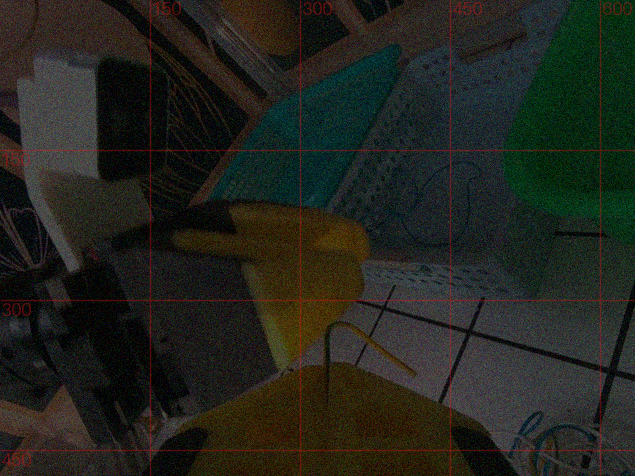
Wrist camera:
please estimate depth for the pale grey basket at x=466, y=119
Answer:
18.8 in
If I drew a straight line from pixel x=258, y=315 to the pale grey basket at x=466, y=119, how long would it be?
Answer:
17.8 in
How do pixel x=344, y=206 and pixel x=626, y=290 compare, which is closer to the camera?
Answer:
Pixel x=626, y=290
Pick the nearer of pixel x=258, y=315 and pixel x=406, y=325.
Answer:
Pixel x=258, y=315
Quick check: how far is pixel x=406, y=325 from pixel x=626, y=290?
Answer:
6.8 in
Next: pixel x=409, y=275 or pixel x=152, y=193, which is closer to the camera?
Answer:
Pixel x=409, y=275
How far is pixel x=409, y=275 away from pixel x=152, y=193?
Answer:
21.7 in
